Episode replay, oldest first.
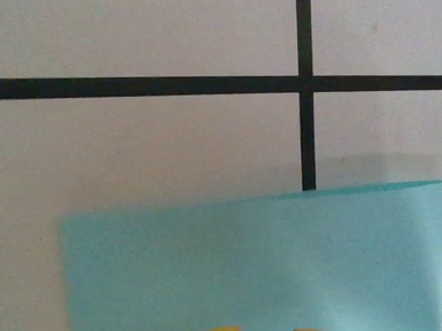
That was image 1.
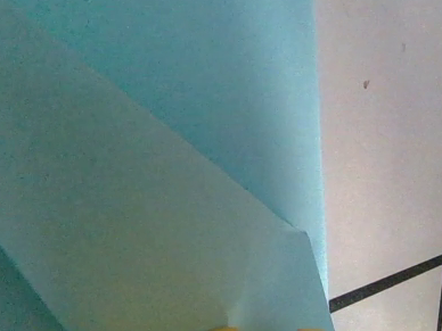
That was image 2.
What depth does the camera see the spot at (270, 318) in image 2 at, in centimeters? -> 9.6 cm
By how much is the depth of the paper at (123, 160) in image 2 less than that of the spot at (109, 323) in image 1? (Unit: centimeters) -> 2.4 cm
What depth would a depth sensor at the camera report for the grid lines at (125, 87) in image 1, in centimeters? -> 9.5 cm
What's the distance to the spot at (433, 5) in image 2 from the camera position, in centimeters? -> 12.6 cm
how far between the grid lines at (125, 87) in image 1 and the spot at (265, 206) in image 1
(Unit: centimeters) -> 4.1 cm
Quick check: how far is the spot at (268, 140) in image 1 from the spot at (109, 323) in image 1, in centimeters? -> 5.4 cm
